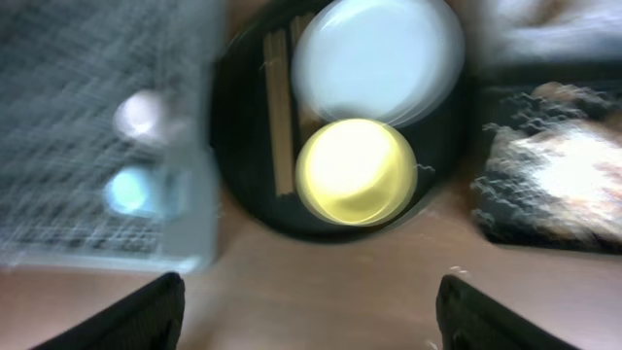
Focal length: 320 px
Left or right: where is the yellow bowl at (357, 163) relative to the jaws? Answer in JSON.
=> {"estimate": "right"}
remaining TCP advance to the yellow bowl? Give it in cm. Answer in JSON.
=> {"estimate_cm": 30.0}
